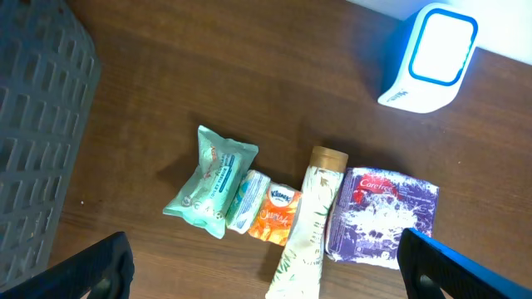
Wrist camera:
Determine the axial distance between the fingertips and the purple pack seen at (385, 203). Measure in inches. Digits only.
7.9
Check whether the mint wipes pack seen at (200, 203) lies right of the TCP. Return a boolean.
False
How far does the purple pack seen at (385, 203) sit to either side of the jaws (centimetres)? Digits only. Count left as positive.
-14.7
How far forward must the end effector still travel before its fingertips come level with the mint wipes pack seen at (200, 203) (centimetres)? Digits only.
18.8
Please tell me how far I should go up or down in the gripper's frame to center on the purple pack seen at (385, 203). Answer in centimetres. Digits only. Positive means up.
-13.5
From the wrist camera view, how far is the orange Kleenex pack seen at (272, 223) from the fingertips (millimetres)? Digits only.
259
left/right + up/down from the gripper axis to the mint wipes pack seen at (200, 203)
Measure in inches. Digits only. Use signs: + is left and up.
(3.1, -5.0)
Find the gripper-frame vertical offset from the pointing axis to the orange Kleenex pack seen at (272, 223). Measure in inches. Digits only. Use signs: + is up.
-6.5
